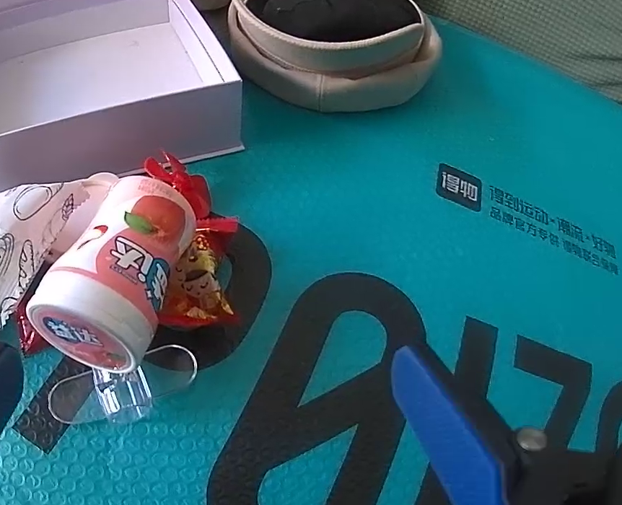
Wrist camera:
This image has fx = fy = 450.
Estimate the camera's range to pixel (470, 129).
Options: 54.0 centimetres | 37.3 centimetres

37.3 centimetres

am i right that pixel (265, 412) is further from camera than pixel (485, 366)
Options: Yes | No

No

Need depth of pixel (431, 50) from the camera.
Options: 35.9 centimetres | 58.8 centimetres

35.9 centimetres

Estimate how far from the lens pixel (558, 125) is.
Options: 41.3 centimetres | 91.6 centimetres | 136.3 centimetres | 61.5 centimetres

41.3 centimetres

